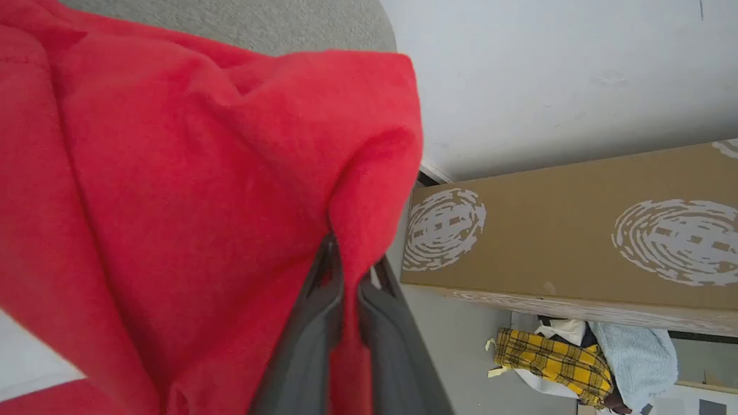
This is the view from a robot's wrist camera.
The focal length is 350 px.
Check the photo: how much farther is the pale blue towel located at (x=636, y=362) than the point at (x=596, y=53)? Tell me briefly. by 37.1 cm
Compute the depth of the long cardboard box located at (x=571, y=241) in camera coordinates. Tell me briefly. Around 61.6 cm.
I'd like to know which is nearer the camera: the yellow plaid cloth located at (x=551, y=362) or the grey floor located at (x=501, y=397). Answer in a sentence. The yellow plaid cloth is nearer the lens.
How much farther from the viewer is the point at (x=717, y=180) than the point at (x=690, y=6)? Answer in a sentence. The point at (x=717, y=180) is 12.9 cm farther back.
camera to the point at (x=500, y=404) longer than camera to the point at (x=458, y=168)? Yes
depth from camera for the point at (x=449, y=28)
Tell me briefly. Close to 48.3 cm.
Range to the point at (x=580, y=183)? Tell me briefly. Maybe 63.7 cm.
